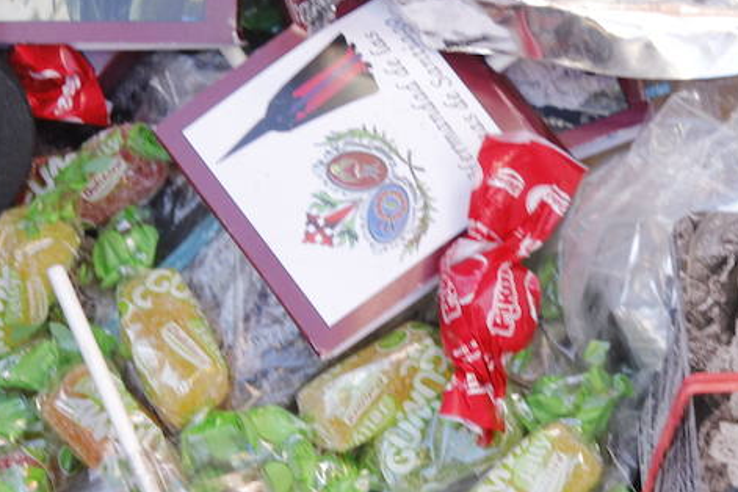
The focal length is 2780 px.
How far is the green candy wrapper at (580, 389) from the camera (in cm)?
57.6
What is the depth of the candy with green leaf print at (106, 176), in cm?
59.3
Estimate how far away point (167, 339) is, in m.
0.58
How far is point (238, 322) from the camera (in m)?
0.59
